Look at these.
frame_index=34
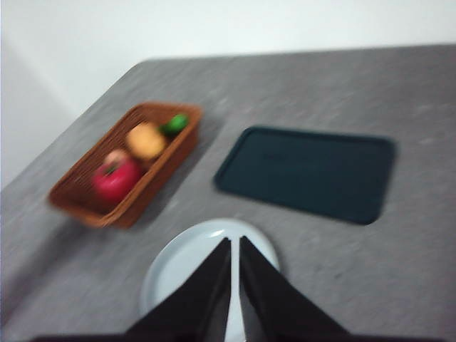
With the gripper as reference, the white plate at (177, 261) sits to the left.
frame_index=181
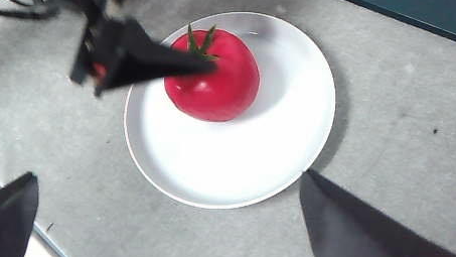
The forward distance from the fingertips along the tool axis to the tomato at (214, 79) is 9in.
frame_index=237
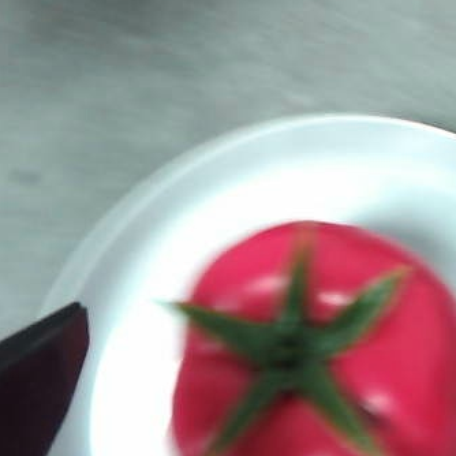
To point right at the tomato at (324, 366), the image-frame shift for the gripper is down.
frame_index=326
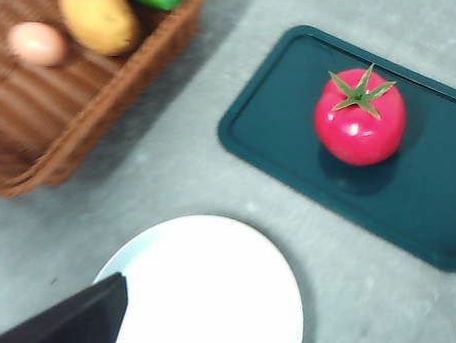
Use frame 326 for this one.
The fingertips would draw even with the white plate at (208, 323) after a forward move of 8in.
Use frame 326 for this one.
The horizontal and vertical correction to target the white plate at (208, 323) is 3in left and 7in down.
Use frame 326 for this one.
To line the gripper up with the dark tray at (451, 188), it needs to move 5in right.
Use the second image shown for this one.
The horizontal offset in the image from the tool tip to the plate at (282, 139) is 4in right.
